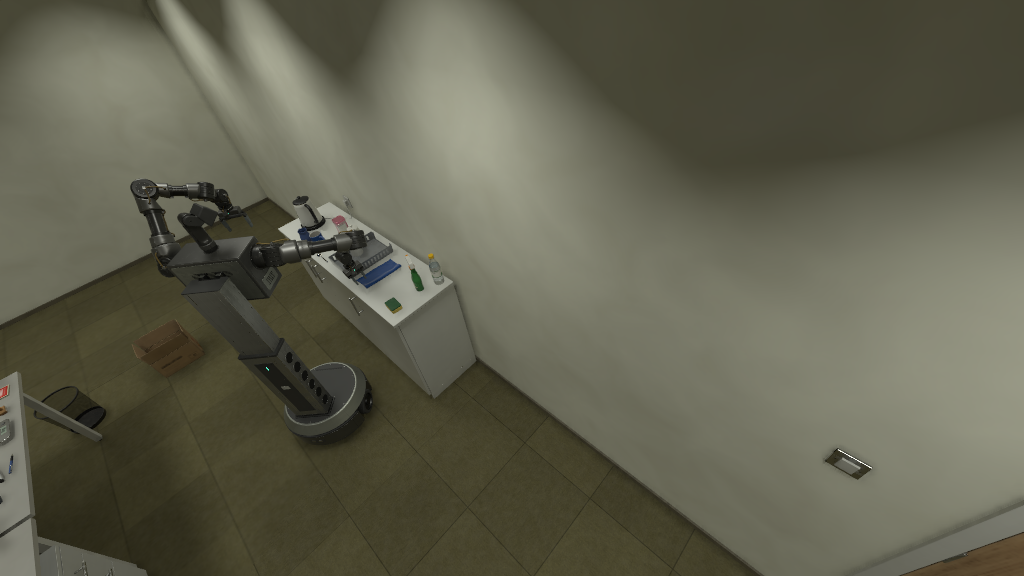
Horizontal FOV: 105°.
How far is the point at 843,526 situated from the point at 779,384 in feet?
2.07

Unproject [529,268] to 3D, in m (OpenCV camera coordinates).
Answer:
(0.078, -0.087, 1.772)

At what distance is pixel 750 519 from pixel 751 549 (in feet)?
0.91

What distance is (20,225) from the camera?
3.75 metres

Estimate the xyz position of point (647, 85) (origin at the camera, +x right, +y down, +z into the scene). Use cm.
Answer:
(32.0, -47.9, 94.0)

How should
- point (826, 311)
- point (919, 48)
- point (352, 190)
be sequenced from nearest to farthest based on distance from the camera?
point (919, 48), point (826, 311), point (352, 190)

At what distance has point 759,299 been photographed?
106.3 centimetres

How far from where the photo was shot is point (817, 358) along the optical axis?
1.04 m

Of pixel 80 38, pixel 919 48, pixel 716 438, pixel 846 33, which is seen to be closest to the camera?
pixel 919 48

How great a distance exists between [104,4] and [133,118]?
0.95m

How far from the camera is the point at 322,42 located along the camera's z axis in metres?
1.88

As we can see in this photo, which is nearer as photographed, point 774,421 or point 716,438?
point 774,421

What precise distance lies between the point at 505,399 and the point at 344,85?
2.11m

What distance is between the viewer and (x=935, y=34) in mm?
597

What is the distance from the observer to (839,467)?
118.8cm

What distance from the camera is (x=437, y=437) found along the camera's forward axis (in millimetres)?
2634

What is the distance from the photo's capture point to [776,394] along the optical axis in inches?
47.67

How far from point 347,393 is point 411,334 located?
2.331 ft

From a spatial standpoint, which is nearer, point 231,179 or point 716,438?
point 716,438

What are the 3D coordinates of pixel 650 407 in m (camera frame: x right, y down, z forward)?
(0.607, 0.524, 1.744)

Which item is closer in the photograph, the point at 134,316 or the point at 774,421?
the point at 774,421

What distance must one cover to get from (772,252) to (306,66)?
238.8 cm

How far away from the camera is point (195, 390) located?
10.291 ft
